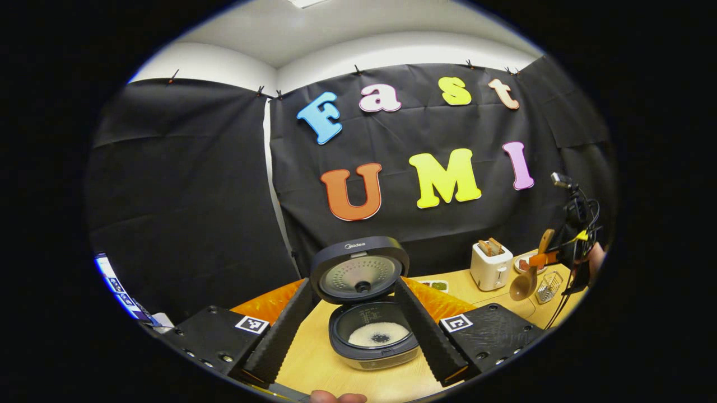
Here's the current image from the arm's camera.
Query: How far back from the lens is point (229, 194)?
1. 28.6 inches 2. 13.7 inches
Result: 1
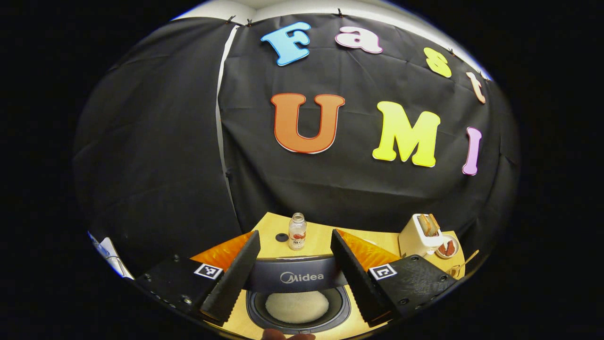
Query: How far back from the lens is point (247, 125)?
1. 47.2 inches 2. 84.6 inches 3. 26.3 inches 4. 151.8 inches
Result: 3
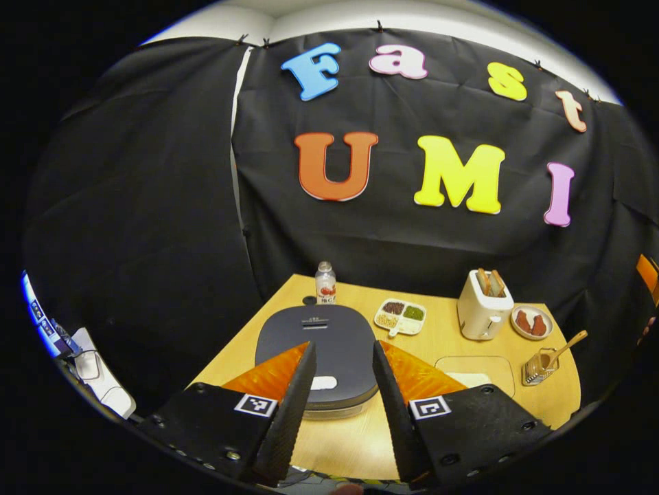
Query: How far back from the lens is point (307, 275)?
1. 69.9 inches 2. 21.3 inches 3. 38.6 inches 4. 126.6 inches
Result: 3
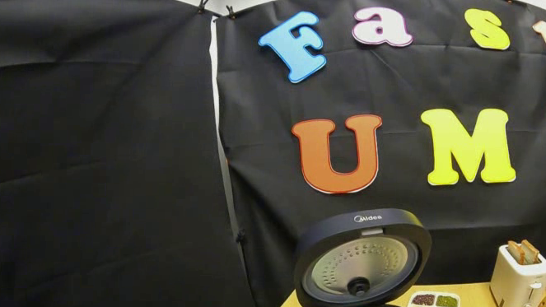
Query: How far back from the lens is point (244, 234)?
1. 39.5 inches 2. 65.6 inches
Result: 1
